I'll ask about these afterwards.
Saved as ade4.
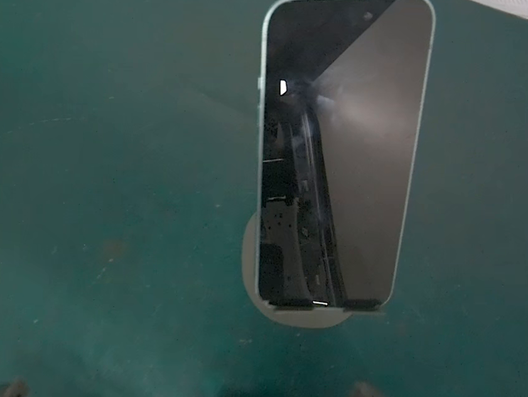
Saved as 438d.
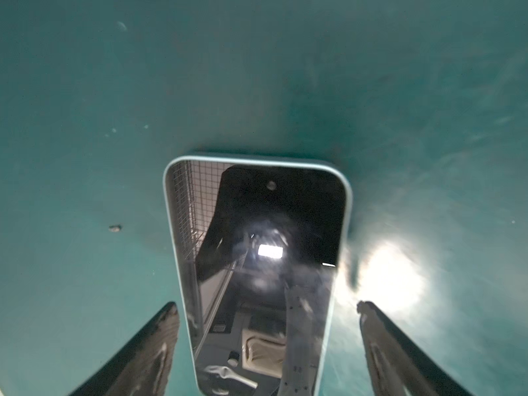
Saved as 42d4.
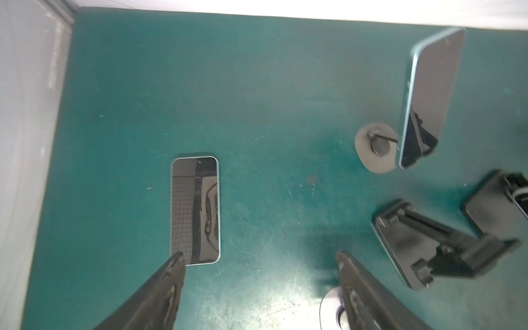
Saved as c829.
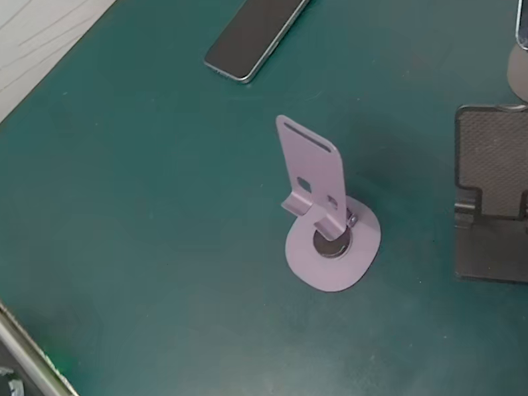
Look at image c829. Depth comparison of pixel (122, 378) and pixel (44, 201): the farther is pixel (44, 201).
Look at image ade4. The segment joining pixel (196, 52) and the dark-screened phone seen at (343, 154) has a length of 7.5 in.
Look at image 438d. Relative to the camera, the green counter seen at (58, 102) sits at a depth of 3.8 in.
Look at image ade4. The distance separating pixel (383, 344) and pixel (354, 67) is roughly 7.1 in.
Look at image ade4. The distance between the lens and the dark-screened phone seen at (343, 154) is 8.1 in.
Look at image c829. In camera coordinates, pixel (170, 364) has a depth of 16.1 in.
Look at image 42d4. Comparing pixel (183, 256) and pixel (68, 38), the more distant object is pixel (68, 38).
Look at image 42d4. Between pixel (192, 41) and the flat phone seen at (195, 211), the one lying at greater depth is pixel (192, 41).
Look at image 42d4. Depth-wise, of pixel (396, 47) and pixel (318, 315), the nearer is pixel (318, 315).
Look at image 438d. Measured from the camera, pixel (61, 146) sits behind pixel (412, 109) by 1.2 in.
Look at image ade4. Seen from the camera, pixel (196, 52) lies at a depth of 13.5 in.
